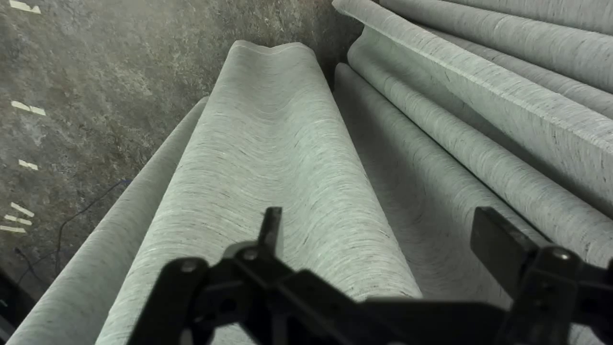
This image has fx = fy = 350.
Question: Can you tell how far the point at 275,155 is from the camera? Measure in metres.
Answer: ~0.628 metres

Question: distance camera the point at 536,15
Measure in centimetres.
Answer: ~55.1 centimetres

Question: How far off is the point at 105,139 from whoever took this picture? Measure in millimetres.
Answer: ~1539 millimetres

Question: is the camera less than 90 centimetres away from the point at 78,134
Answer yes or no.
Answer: No

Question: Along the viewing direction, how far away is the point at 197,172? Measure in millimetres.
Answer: ~489 millimetres

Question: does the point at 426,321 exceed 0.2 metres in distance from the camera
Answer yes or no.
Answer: No

